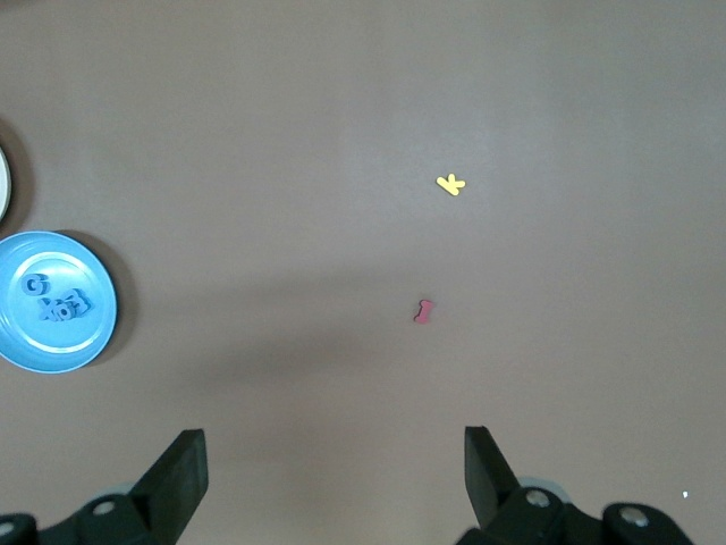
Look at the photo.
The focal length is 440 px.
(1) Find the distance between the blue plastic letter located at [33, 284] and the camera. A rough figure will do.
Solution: Close to 60 cm.
